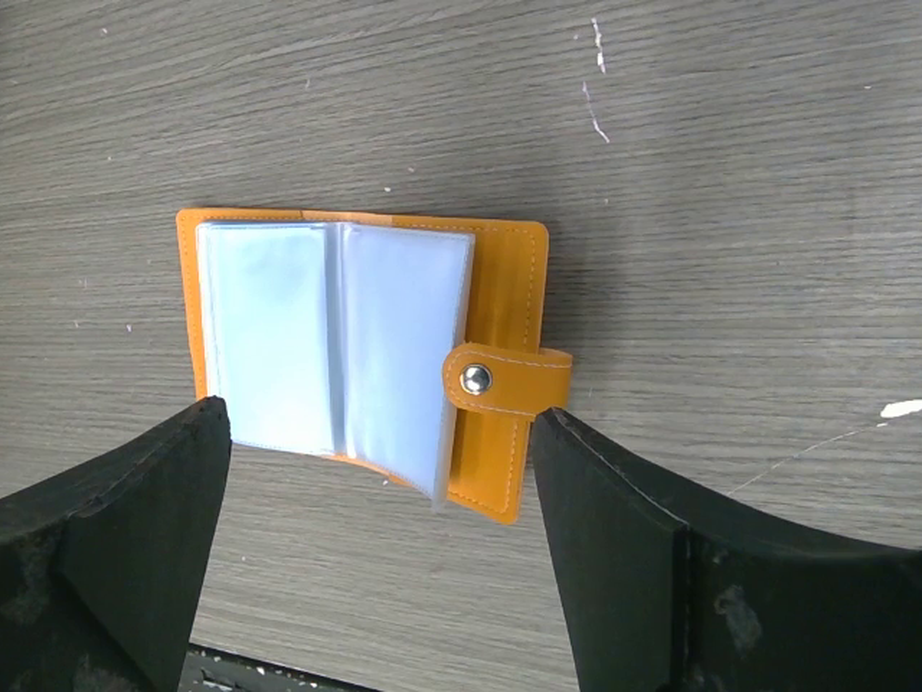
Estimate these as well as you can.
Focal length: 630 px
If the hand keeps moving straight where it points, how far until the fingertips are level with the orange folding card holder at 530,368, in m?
0.035 metres along the approach axis.
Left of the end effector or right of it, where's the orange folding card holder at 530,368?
I'd say right.
